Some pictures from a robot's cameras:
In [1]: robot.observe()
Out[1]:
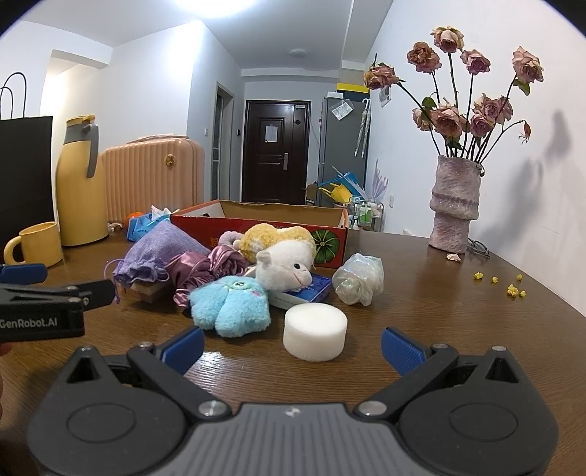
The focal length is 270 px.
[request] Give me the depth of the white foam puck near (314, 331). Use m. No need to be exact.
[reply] Approximately 0.2m.
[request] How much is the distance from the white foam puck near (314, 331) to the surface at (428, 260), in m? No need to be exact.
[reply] I'd say 0.4m.
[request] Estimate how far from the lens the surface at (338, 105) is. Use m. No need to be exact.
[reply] Its depth is about 2.7m.
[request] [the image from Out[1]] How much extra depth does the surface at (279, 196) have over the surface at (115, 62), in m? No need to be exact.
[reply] My estimate is 2.6m.
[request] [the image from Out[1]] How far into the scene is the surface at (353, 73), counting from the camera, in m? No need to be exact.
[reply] It's roughly 3.1m from the lens.
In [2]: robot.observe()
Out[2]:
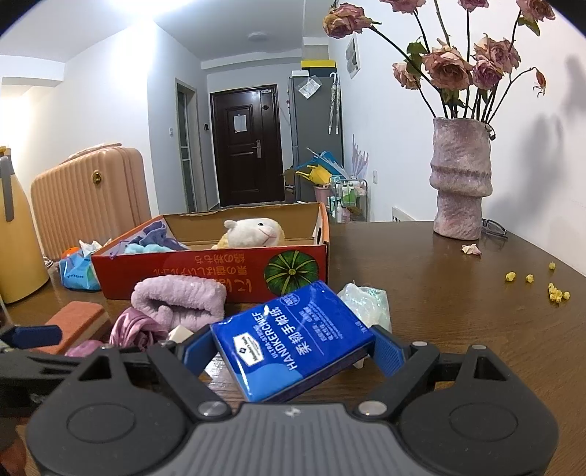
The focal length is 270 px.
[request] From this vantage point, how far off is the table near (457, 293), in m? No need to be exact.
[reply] Maybe 0.3m.
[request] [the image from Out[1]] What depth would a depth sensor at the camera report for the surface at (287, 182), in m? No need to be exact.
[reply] Looks like 4.7m.
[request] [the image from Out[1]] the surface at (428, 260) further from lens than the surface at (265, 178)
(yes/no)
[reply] No
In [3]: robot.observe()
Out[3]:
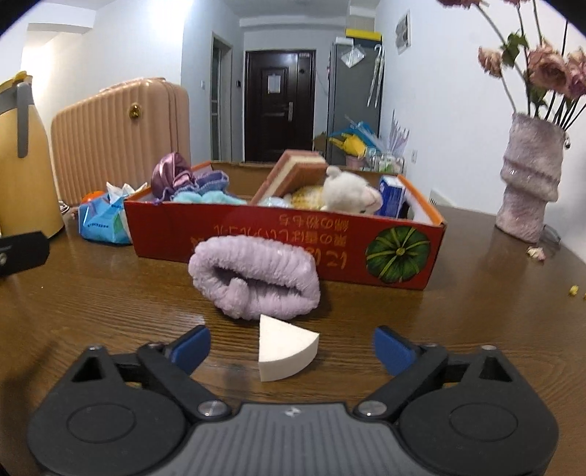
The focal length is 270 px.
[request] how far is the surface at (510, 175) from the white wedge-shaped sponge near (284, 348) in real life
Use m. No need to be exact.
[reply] Somewhere around 0.5m.
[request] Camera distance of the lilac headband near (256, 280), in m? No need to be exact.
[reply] That's 0.2m.
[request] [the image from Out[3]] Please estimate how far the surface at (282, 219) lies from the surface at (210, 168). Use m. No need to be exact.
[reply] 0.3m or so.
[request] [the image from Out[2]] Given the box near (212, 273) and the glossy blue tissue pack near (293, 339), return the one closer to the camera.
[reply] Pretty sure it's the glossy blue tissue pack.
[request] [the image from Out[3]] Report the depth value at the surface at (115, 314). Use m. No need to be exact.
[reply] Maybe 0.2m.
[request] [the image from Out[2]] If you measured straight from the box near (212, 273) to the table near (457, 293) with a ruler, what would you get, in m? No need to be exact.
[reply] They're about 0.3m apart.
